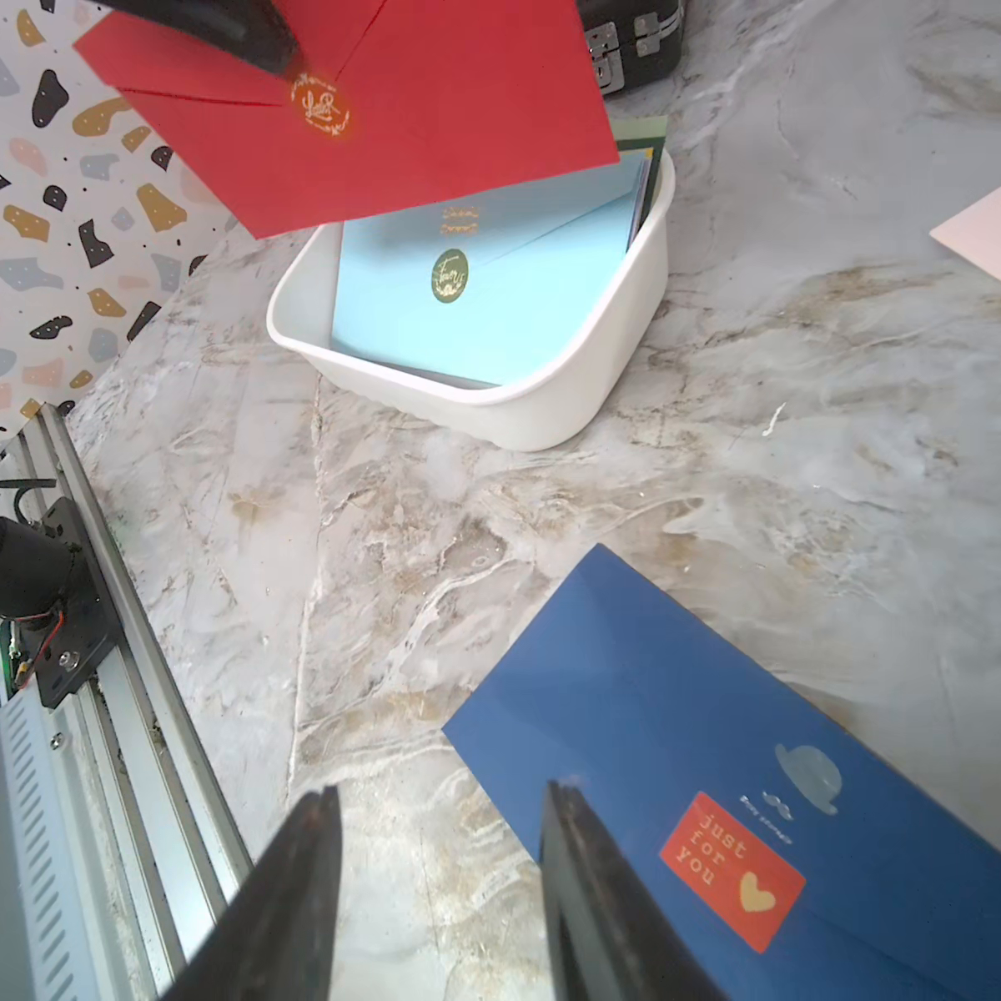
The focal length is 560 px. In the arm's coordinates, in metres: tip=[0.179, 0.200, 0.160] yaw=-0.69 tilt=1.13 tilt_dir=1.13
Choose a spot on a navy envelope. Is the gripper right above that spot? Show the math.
Navy envelope: pixel (621, 703)
Going straight down, the gripper lands at: (626, 868)
Offset right in the picture: about 0.008 m
Offset up in the picture: about 0.052 m
Picture right, in the arm's axes = (cos(yaw), sin(yaw)) = (cos(-0.69), sin(-0.69)) = (0.771, -0.637)
Picture up, in the arm's axes = (-sin(yaw), cos(yaw)) = (0.637, 0.771)
Move = offset right * picture right + offset up * picture up = 0.008 * (0.771, -0.637) + 0.052 * (0.637, 0.771) = (0.039, 0.035) m
New position = tip + move = (0.179, 0.200) + (0.039, 0.035) = (0.218, 0.235) m
Length of the move = sqrt(0.039^2 + 0.035^2) = 0.052 m
Lined up (within 0.02 m)? 0.052 >= 0.02, so no
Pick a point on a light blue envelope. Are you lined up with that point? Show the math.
Light blue envelope: pixel (471, 283)
Going straight down, the gripper lands at: (626, 868)
Offset right in the picture: about -0.031 m
Offset up in the picture: about 0.266 m
Picture right, in the arm's axes = (cos(yaw), sin(yaw)) = (cos(-0.69), sin(-0.69)) = (0.771, -0.637)
Picture up, in the arm's axes = (-sin(yaw), cos(yaw)) = (0.637, 0.771)
Move = offset right * picture right + offset up * picture up = -0.031 * (0.771, -0.637) + 0.266 * (0.637, 0.771) = (0.146, 0.225) m
New position = tip + move = (0.179, 0.200) + (0.146, 0.225) = (0.325, 0.425) m
Length of the move = sqrt(0.146^2 + 0.225^2) = 0.268 m
Lined up (within 0.02 m)? 0.268 >= 0.02, so no
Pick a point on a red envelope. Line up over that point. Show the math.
Red envelope: pixel (438, 98)
Going straight down, the gripper lands at: (626, 868)
Offset right in the picture: about 0.003 m
Offset up in the picture: about 0.220 m
Picture right, in the arm's axes = (cos(yaw), sin(yaw)) = (cos(-0.69), sin(-0.69)) = (0.771, -0.637)
Picture up, in the arm's axes = (-sin(yaw), cos(yaw)) = (0.637, 0.771)
Move = offset right * picture right + offset up * picture up = 0.003 * (0.771, -0.637) + 0.220 * (0.637, 0.771) = (0.142, 0.168) m
New position = tip + move = (0.179, 0.200) + (0.142, 0.168) = (0.321, 0.368) m
Length of the move = sqrt(0.142^2 + 0.168^2) = 0.220 m
Lined up before moving (within 0.02 m)? 0.220 >= 0.02, so no
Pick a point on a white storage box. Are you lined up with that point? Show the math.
White storage box: pixel (527, 414)
Going straight down, the gripper lands at: (626, 868)
Offset right in the picture: about -0.006 m
Offset up in the picture: about 0.166 m
Picture right, in the arm's axes = (cos(yaw), sin(yaw)) = (cos(-0.69), sin(-0.69)) = (0.771, -0.637)
Picture up, in the arm's axes = (-sin(yaw), cos(yaw)) = (0.637, 0.771)
Move = offset right * picture right + offset up * picture up = -0.006 * (0.771, -0.637) + 0.166 * (0.637, 0.771) = (0.101, 0.132) m
New position = tip + move = (0.179, 0.200) + (0.101, 0.132) = (0.280, 0.332) m
Length of the move = sqrt(0.101^2 + 0.132^2) = 0.166 m
Lined up (within 0.02 m)? 0.166 >= 0.02, so no
